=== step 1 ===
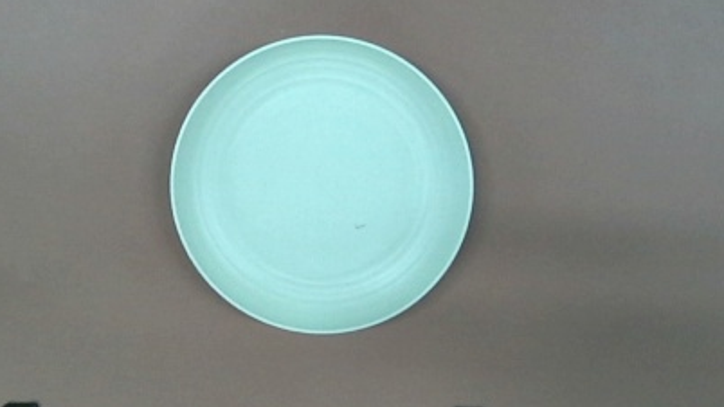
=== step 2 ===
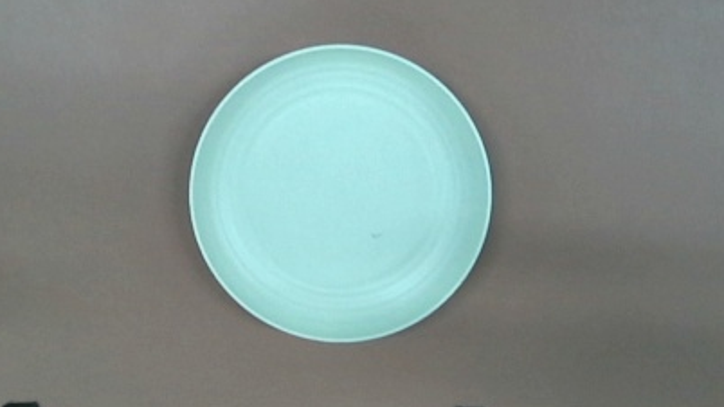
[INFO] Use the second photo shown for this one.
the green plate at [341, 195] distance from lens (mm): 547
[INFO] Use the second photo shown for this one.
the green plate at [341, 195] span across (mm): 229
